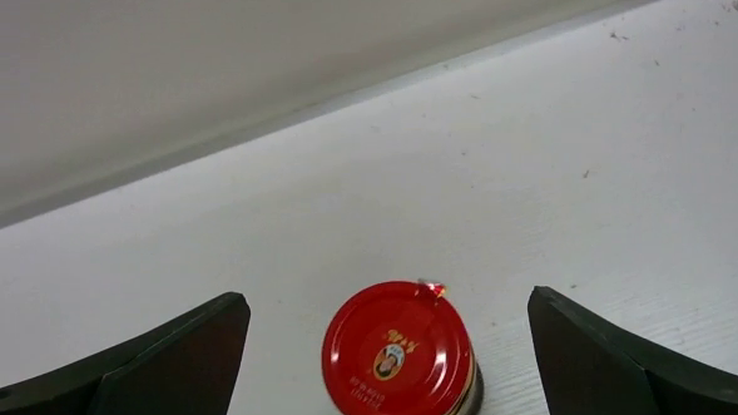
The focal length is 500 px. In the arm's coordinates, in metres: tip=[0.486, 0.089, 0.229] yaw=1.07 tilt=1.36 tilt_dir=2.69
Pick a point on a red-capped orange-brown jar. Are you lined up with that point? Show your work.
Red-capped orange-brown jar: pixel (402, 374)
Where the gripper would land if lowered vertically: (427, 355)
Offset right in the picture: about -0.011 m
Offset up in the picture: about -0.007 m
Picture right, in the arm's axes = (cos(yaw), sin(yaw)) = (cos(1.07), sin(1.07)) = (0.480, 0.877)
Picture up, in the arm's axes = (-sin(yaw), cos(yaw)) = (-0.877, 0.480)
Move = offset right * picture right + offset up * picture up = -0.011 * (0.480, 0.877) + (-0.007) * (-0.877, 0.480) = (0.001, -0.013) m
New position = tip + move = (0.486, 0.089) + (0.001, -0.013) = (0.487, 0.076) m
Length of the move = sqrt(0.001^2 + (-0.013)^2) = 0.013 m
Lined up (within 0.02 m)? 0.013 < 0.02, so yes
